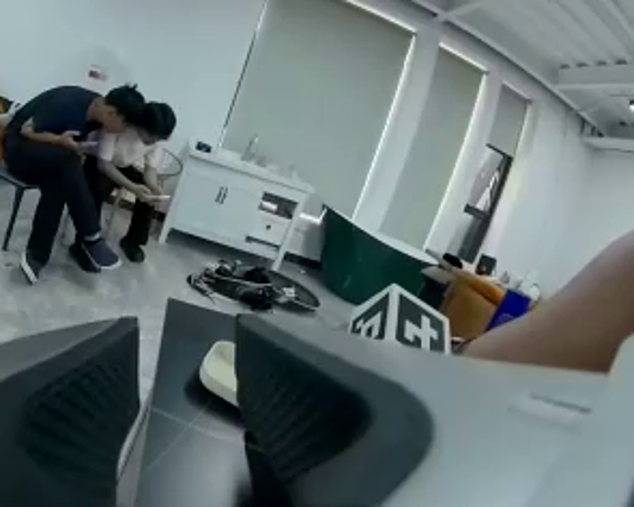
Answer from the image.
Measured from the camera, the dish near 215,370 is 0.37 meters away.
The estimated depth of the point at 293,112 from the camera is 2.92 meters.
In the depth comparison of the point at 123,155 and the point at 332,263, the closer one is the point at 123,155.
